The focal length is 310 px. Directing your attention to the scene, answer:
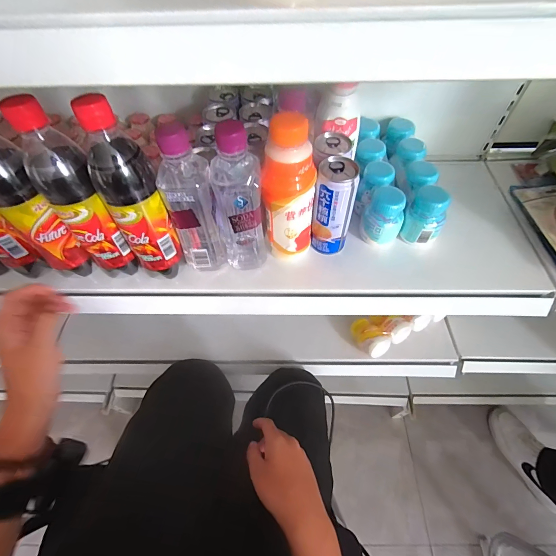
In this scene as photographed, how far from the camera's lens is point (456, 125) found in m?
0.55

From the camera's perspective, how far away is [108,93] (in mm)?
494

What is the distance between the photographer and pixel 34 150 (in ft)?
0.97

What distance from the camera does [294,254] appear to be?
17.60 inches

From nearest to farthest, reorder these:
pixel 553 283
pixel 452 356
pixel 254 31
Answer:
pixel 254 31, pixel 553 283, pixel 452 356

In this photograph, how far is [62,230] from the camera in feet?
1.24

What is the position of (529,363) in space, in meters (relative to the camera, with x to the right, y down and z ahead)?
(0.534, 0.182, 0.656)

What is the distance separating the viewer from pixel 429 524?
0.86m

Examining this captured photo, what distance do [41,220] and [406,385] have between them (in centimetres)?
93.4

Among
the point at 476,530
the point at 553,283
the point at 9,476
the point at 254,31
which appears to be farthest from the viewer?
the point at 476,530

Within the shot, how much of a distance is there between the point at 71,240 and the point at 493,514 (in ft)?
4.12

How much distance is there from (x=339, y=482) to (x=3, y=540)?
32.70 inches

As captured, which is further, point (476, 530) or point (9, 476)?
point (476, 530)

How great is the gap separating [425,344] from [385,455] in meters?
0.47

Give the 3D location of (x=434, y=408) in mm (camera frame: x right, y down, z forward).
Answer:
(490, 411, 970)

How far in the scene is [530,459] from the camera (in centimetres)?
87.4

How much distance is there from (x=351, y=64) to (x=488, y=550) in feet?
3.77

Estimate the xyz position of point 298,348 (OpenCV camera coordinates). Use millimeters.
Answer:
(56, 193, 850)

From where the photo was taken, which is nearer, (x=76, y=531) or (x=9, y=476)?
(x=9, y=476)

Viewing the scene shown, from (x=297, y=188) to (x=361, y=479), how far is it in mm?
893

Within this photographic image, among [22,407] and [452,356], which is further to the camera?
[452,356]

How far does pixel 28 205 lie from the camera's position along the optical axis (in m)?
0.34

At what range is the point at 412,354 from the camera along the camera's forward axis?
0.70 metres
